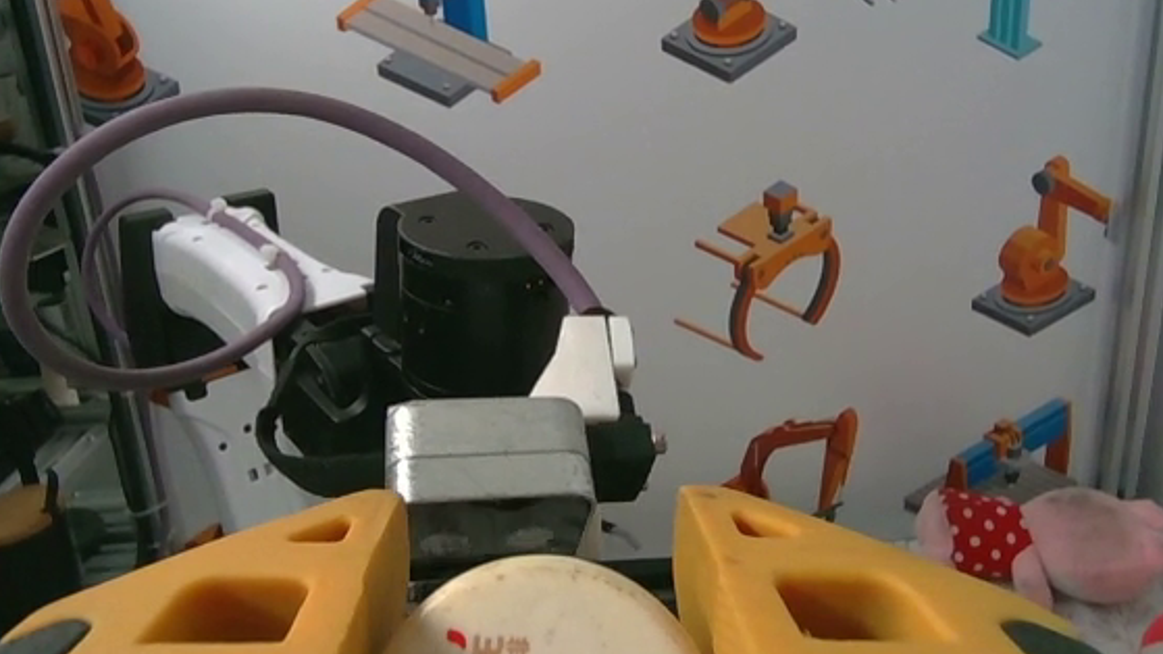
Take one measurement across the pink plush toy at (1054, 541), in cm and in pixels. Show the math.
Physical size ≈ 8.5 cm
Endpoints: (1053, 490), (1055, 588)
Size in the image = √((1055 - 1053)² + (588 - 490)²) = 98 px
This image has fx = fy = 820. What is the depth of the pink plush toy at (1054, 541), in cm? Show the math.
Depth = focal length · physical size / size in the image = 820 · 8.5 / 98 = 71.1 cm
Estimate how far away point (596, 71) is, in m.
0.76
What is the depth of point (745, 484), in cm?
88.7
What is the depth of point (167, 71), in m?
0.75
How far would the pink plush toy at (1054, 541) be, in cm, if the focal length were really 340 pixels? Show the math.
Depth = focal length · physical size / size in the image = 340 · 8.5 / 98 = 29.5 cm
